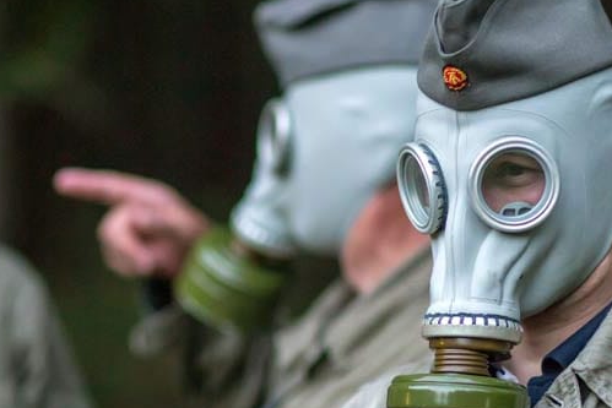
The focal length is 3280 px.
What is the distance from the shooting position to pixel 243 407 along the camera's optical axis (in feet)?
26.2

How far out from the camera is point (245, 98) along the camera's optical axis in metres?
11.5

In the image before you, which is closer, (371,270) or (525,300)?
(525,300)

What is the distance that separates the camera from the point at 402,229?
6.48 metres

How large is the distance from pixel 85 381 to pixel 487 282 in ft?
26.6

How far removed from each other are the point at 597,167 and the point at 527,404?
1.09 feet

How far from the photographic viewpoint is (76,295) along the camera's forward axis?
12574 millimetres

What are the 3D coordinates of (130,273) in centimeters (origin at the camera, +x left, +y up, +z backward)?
(44, -17, -818)

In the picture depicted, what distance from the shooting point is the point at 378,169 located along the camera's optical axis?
6409 mm

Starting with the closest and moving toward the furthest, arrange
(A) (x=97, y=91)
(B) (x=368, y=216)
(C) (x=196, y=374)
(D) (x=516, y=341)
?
(D) (x=516, y=341)
(B) (x=368, y=216)
(C) (x=196, y=374)
(A) (x=97, y=91)

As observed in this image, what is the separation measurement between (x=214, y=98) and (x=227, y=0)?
0.77 meters

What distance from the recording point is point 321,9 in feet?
22.3

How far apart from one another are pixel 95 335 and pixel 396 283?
598cm

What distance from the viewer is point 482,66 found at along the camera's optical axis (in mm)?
4227

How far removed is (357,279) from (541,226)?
248 centimetres

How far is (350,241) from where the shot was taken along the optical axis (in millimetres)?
6536

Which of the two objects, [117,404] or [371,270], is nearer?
[371,270]

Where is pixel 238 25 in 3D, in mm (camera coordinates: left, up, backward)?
(231, 613, -11214)

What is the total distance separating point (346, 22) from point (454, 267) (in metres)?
2.55

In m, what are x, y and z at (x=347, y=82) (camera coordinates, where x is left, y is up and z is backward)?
(-0.08, 0.24, -6.57)

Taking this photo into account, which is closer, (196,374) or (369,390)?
(369,390)

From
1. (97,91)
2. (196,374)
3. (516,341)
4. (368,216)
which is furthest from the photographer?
(97,91)

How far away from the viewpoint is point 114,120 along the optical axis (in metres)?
12.0
